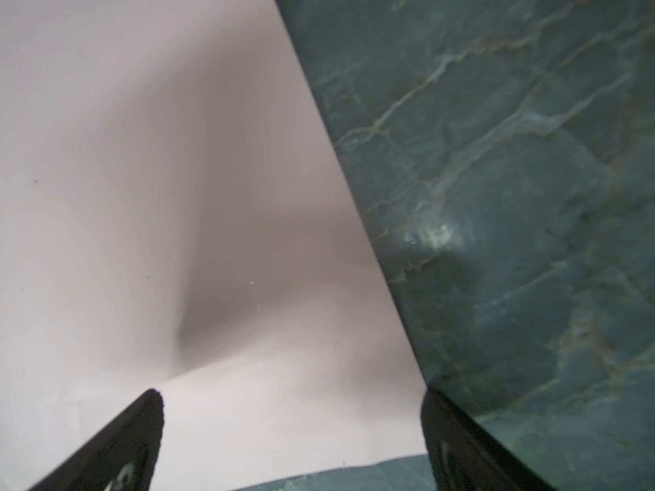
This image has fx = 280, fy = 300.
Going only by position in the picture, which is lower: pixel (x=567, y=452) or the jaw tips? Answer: pixel (x=567, y=452)
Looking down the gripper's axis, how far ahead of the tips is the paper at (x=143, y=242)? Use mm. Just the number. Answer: 17
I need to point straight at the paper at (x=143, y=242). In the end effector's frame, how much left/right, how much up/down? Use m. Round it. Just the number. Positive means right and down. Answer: -0.05, -0.05
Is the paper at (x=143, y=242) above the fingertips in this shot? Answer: yes
